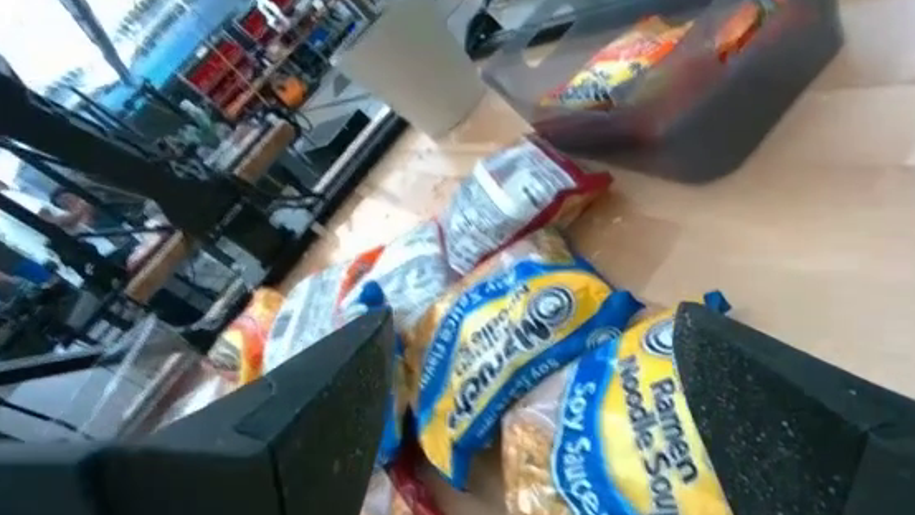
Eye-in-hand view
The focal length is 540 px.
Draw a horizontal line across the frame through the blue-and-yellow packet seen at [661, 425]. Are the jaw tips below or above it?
In the frame, the jaw tips are above the blue-and-yellow packet seen at [661, 425].
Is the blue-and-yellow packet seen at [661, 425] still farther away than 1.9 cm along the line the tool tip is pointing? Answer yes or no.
Yes.
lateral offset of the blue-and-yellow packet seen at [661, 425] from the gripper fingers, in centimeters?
For the blue-and-yellow packet seen at [661, 425]: 4.6 cm right.
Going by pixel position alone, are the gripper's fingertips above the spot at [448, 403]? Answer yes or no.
Yes.
